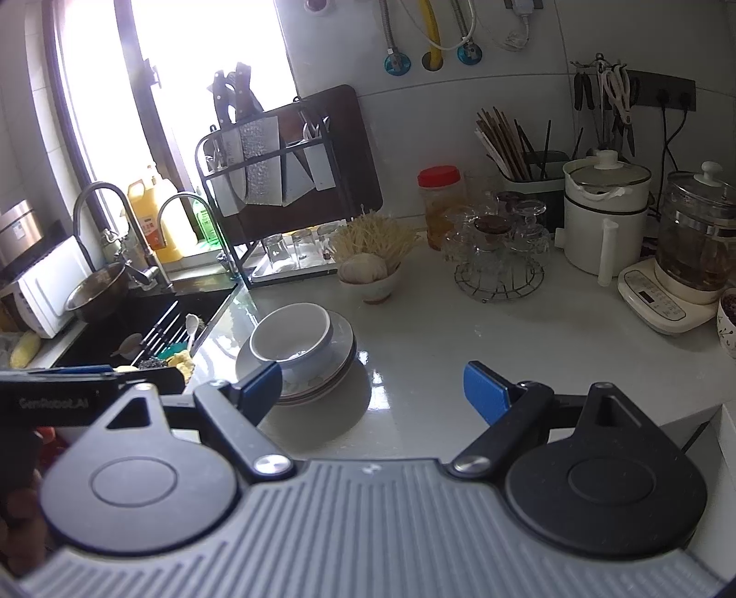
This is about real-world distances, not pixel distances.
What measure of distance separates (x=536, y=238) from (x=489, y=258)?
10.5 centimetres

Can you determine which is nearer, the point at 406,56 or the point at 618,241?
the point at 618,241

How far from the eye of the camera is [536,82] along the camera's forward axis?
0.596 meters

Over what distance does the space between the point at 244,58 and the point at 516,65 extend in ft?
2.258

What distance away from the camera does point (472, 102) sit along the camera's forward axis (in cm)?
65.3

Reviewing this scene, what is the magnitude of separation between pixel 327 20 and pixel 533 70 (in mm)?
466

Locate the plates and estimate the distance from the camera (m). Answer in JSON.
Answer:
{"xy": [343, 349], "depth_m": 0.468}

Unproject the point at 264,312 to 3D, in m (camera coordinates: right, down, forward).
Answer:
(-0.228, 0.063, 0.695)

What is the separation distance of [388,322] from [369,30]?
24.06 inches

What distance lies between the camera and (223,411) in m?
0.073

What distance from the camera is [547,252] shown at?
2.095 ft

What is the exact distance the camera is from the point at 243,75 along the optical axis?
52.7 cm

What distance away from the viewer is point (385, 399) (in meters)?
0.443

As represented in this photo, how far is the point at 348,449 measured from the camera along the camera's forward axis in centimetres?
38.6

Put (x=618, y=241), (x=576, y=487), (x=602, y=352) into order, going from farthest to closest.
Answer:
1. (x=618, y=241)
2. (x=602, y=352)
3. (x=576, y=487)

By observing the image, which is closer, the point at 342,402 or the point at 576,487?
the point at 576,487

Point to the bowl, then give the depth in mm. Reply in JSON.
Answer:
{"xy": [291, 338], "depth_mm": 522}

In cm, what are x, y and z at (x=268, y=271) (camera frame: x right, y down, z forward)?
(-26.4, -3.0, 83.9)

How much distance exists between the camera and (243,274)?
77.1cm
